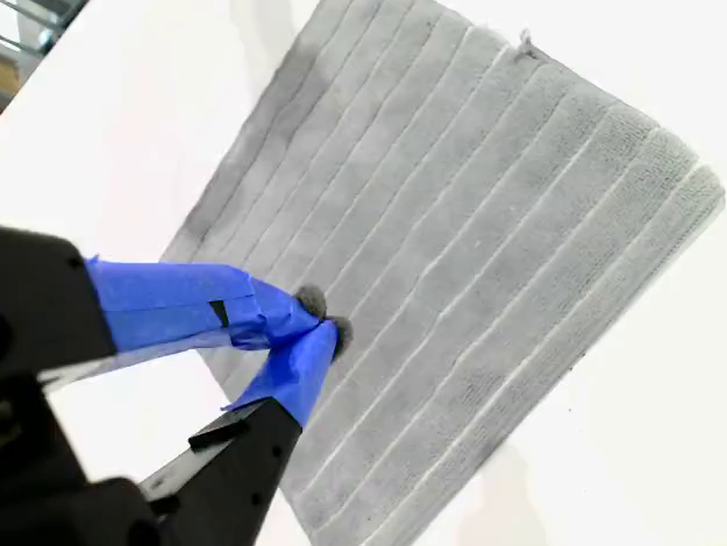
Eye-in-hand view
Operator: Give the pixel coordinates of the towel.
Robot: (x=479, y=227)
Operator: Tell me the distance from the viewpoint to the spot at pixel (x=442, y=508). In cm, please. No need to be exact.
Robot: 25 cm
Operator: Compute the depth of the spot at pixel (x=500, y=355) in camera coordinates. In cm, please. No need to be exact.
Robot: 24 cm
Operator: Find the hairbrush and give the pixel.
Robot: not in this picture
